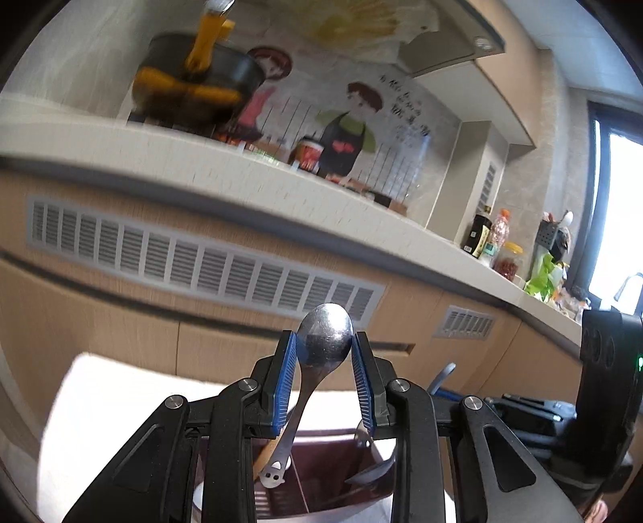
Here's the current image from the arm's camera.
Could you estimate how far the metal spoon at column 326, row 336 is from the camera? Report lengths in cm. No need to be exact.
12 cm.
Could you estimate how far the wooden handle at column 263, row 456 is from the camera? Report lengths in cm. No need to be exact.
17 cm.
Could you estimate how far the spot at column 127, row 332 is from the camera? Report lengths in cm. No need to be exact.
27 cm.
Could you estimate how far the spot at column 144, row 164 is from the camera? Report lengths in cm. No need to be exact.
19 cm.
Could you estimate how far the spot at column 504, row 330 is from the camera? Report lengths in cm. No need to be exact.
62 cm.
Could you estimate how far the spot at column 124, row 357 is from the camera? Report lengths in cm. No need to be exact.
27 cm.
